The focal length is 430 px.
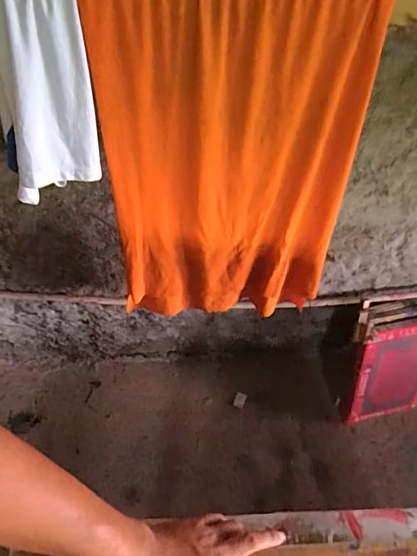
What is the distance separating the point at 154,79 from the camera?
0.74 m

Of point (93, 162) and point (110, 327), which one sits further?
point (110, 327)

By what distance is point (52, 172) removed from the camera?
0.75 m

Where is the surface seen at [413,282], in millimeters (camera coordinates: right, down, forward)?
(664, 14, 1383)

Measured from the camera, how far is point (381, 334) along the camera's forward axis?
132.2 centimetres

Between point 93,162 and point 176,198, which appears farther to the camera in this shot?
point 176,198

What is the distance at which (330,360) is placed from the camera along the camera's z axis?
1.58 meters

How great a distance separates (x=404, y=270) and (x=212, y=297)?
2.174 feet

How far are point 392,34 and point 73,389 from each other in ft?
4.66

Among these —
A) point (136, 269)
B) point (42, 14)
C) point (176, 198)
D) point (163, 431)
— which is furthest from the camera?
point (163, 431)

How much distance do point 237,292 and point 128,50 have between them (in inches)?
24.45

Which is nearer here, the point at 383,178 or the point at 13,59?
the point at 13,59

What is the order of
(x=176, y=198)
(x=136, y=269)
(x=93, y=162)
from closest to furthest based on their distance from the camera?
(x=93, y=162)
(x=176, y=198)
(x=136, y=269)

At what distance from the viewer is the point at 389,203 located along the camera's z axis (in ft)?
3.83

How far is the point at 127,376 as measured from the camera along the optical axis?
1581mm

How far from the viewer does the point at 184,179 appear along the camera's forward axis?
90.7 cm

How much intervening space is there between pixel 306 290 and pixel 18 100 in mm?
771

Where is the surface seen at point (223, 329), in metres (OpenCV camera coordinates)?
(0.051, 0.181, 1.507)

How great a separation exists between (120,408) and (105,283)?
0.52 m

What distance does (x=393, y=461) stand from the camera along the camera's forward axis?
1489mm

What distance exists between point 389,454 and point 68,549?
4.533 ft

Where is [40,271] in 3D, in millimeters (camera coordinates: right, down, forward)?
(-481, -19, 1236)

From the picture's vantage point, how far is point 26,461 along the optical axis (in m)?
0.41
